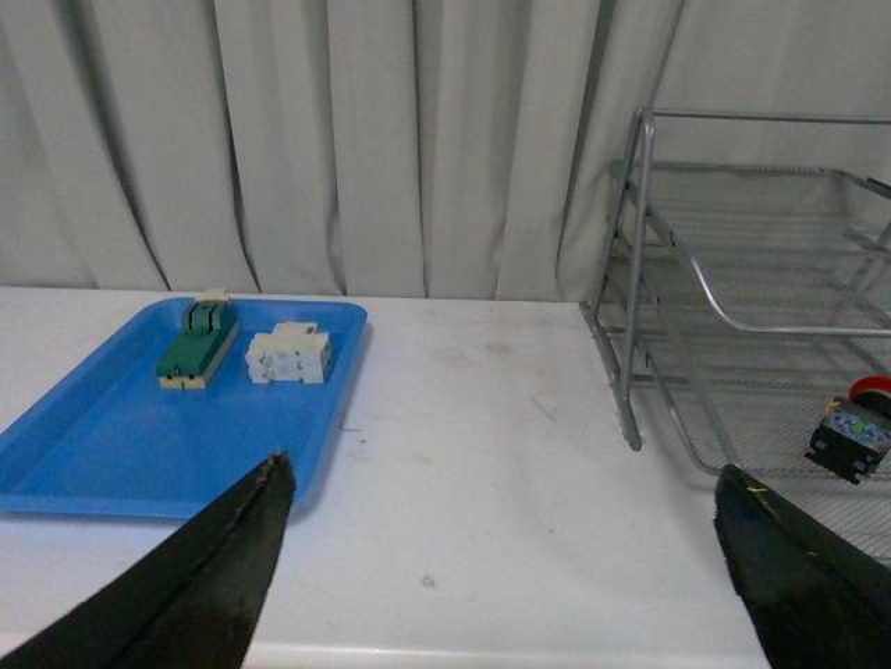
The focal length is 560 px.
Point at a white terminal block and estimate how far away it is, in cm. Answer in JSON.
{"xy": [293, 351], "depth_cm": 55.3}
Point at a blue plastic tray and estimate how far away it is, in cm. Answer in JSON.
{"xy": [113, 445], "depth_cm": 49.0}
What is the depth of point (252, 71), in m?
0.586
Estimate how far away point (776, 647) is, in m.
0.083
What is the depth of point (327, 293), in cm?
75.1
